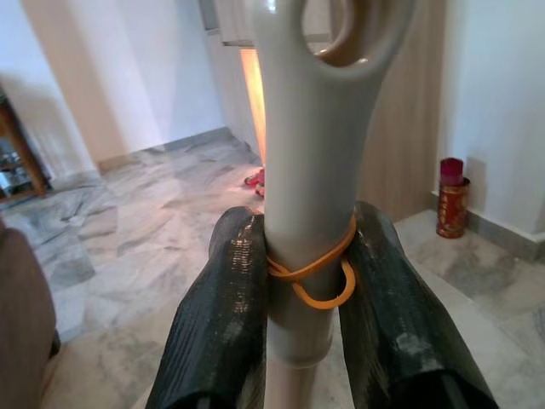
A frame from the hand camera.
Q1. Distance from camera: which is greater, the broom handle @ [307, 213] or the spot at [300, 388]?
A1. the spot at [300, 388]

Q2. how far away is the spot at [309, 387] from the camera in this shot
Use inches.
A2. approx. 4.6 in

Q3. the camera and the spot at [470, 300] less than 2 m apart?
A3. yes

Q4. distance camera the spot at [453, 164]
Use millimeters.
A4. approx. 1234 mm

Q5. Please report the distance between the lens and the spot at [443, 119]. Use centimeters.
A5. approx. 133.5 cm

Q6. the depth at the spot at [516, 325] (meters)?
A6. approx. 0.990 m

